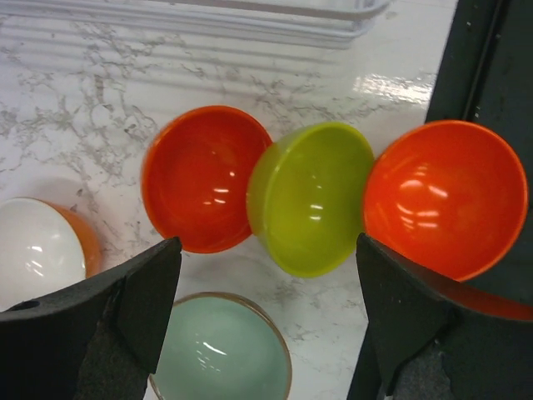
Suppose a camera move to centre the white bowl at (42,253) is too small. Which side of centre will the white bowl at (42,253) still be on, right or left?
Left
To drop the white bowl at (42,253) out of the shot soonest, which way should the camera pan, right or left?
Right
